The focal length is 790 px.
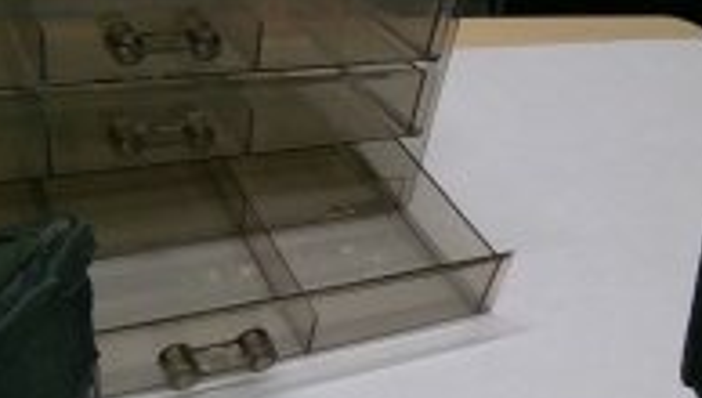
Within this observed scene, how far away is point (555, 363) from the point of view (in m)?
0.285

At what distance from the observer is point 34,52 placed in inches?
9.32

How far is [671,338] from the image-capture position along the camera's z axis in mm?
308

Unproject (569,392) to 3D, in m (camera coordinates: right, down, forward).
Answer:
(0.077, 0.068, 0.273)

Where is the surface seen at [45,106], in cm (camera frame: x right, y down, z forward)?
(-9.6, -2.9, 24.7)

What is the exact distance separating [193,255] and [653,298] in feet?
0.621

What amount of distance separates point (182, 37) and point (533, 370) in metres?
0.166

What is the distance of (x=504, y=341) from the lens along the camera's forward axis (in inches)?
11.41

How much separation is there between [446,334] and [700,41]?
0.443 metres

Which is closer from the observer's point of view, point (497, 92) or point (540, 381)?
point (540, 381)

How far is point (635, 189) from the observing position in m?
0.403

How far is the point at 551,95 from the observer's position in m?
0.481

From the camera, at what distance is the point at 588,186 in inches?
15.61

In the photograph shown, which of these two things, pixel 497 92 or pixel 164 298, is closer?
pixel 164 298

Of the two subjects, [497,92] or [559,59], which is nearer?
[497,92]

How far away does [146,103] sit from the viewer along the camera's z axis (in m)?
0.263

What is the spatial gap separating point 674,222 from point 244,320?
239 mm

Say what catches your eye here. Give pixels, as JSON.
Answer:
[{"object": "bottom drawer", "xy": [298, 269]}]
